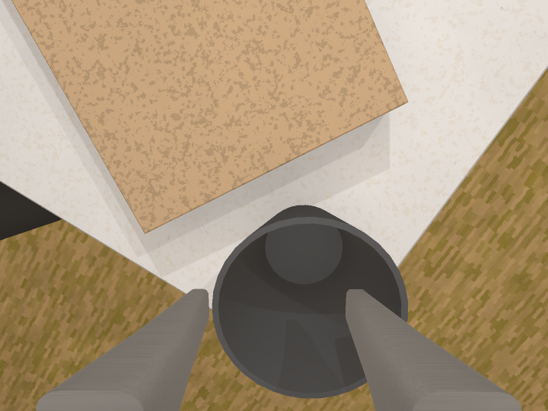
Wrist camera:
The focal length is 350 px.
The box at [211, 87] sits 205 millimetres from the camera.
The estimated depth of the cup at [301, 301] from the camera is 243 millimetres.
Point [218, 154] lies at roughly 212 millimetres from the camera.
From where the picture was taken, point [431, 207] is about 253 millimetres away.
